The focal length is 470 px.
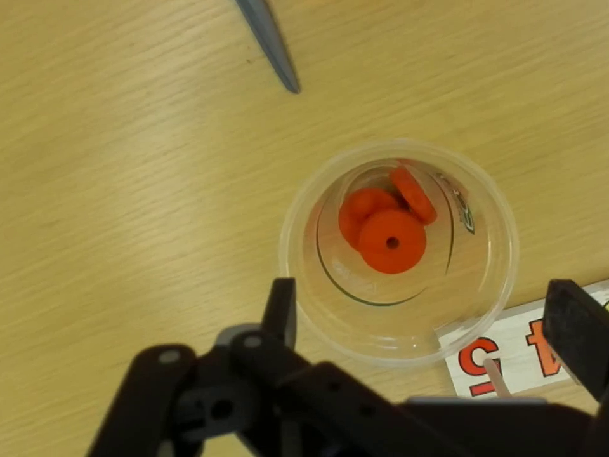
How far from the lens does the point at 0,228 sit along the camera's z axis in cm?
31.7

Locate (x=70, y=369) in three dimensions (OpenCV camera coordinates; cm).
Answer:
(-16.4, 9.9, 33.8)

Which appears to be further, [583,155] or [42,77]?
[42,77]

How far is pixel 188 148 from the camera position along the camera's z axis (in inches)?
11.46

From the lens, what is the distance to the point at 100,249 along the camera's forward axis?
12.34 inches

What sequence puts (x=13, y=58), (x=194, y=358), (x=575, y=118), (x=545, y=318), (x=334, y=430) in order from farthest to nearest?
(x=13, y=58), (x=575, y=118), (x=545, y=318), (x=194, y=358), (x=334, y=430)

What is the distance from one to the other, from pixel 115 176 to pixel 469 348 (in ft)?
0.826

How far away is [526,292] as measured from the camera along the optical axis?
29.1cm

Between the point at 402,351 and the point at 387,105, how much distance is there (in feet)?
0.480

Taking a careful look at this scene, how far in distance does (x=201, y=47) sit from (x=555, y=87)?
205 millimetres

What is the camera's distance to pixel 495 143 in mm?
270

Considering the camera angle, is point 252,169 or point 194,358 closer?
point 194,358

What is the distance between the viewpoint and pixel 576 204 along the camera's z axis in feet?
0.894

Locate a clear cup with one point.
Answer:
(384, 327)

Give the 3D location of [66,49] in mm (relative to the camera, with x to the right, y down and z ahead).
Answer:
(-140, -106, 286)

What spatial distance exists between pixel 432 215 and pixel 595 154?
106 millimetres

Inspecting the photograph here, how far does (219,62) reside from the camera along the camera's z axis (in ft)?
0.908

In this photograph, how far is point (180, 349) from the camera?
0.369 ft
